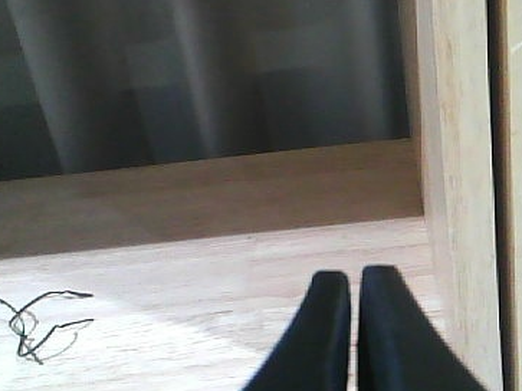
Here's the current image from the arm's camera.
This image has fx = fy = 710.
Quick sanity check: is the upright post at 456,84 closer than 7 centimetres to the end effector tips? No.
